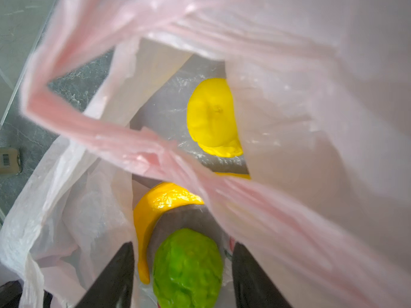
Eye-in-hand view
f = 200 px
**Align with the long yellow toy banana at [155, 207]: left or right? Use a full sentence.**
The lateral correction needed for the long yellow toy banana at [155, 207] is to the left.

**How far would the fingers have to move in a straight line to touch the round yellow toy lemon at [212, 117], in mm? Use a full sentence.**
The Euclidean distance from the gripper fingertips to the round yellow toy lemon at [212, 117] is 109 mm.

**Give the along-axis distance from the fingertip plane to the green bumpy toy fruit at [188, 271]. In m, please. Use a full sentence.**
In the gripper's forward direction, the gap from the tips to the green bumpy toy fruit at [188, 271] measures 0.046 m.

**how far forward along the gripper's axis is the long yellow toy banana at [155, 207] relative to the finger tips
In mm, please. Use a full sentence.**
Looking down the gripper's axis, the fingertips are behind the long yellow toy banana at [155, 207] by 96 mm.

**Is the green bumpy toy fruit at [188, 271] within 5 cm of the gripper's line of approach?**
No

